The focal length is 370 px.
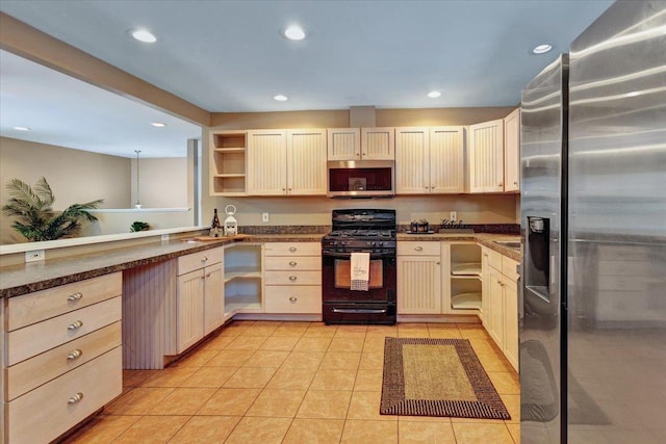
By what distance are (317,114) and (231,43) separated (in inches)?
71.4

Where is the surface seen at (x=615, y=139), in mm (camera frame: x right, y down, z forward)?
(750, -218, 970)

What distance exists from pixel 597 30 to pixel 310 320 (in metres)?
3.42

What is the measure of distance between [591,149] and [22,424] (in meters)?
2.38

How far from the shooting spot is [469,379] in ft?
8.31

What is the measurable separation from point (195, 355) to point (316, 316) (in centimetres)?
130

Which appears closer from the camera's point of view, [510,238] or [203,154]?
[510,238]

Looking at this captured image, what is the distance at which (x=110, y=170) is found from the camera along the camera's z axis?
327 inches

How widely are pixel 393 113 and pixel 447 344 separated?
8.35 ft

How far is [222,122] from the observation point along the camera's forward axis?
438cm

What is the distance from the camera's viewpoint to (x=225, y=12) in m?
2.15

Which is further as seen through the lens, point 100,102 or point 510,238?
point 100,102

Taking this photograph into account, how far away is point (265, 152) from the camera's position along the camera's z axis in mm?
4098

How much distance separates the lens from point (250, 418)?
211cm

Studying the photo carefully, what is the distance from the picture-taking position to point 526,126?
154 cm

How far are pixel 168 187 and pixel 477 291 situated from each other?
751cm

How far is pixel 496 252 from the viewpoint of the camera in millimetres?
2834

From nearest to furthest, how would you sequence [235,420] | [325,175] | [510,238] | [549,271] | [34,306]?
1. [549,271]
2. [34,306]
3. [235,420]
4. [510,238]
5. [325,175]

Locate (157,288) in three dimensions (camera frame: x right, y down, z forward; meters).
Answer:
(-1.32, 0.50, 2.74)

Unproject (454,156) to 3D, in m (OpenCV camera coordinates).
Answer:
(1.30, -0.70, 3.92)

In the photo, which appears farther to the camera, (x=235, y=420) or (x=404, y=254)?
(x=404, y=254)

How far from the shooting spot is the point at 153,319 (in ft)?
9.10

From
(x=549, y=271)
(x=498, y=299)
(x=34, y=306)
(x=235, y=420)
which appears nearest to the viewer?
(x=549, y=271)
